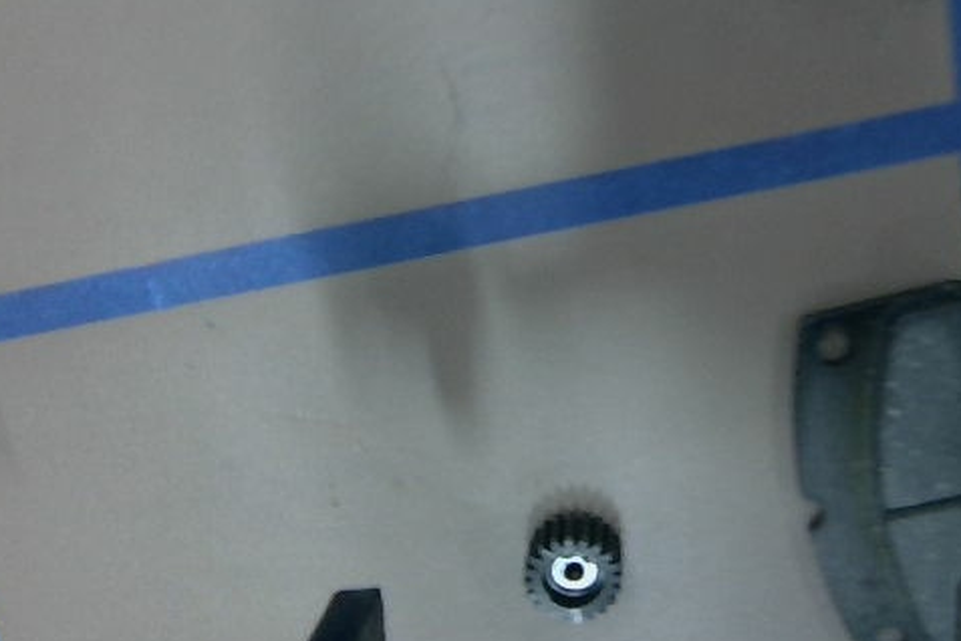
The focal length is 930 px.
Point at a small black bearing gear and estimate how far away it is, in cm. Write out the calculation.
Position in the image: (575, 549)
Edge pixels: (574, 510), (574, 621)
Apparent span = 621 − 510 = 111 px
Actual span ≈ 2.4 cm
Distance = focal length × actual span / apparent span = 930 × 2.4 / 111 = 20.1 cm
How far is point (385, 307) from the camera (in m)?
0.195
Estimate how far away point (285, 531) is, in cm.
21.1
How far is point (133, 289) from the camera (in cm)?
19.5
